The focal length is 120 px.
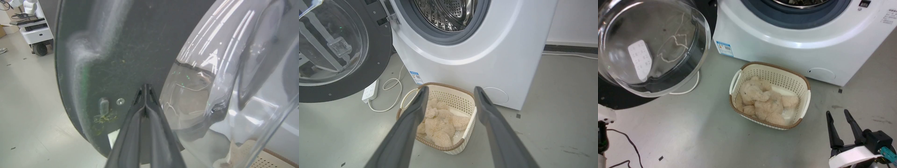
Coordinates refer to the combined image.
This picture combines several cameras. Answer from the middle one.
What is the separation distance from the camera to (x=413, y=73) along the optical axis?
0.69 m

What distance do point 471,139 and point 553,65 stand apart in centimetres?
64.1

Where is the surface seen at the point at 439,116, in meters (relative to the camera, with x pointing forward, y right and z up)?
(0.455, -0.032, -0.136)

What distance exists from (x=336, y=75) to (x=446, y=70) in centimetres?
41.3

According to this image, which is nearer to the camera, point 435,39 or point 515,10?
point 515,10

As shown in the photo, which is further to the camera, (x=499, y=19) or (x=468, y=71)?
(x=468, y=71)

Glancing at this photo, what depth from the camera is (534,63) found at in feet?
1.02

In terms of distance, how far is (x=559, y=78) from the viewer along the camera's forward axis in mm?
579

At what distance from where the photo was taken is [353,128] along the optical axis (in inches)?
26.48

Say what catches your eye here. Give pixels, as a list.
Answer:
- drum (448, 16)

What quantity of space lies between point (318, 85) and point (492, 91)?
0.64 m

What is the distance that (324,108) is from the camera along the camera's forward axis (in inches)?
36.03

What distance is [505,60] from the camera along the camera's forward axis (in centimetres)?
34.9

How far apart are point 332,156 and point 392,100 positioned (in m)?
0.42

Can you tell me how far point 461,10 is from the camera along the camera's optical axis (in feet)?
2.19

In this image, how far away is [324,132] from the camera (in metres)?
0.71

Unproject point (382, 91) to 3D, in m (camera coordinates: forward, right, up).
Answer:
(0.872, -0.495, -0.067)

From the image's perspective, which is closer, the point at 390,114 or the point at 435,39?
the point at 435,39
